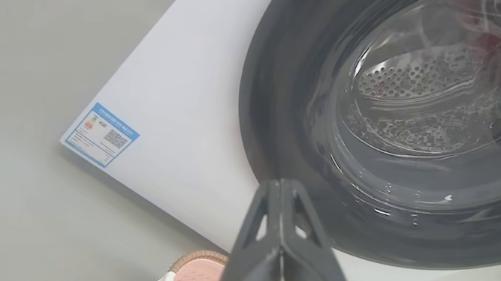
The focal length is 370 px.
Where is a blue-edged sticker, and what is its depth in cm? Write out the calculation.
Position in the image: (101, 137)
Edge pixels: (81, 121), (119, 152)
Apparent size = √((119 - 81)² + (152 - 121)²) = 49 px
True size ≈ 6.5 cm
Distance from the camera = focal length × true size / apparent size = 370 × 6.5 / 49 = 49.1 cm
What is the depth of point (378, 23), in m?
0.36
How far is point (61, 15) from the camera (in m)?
0.68
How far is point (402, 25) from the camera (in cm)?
36.6
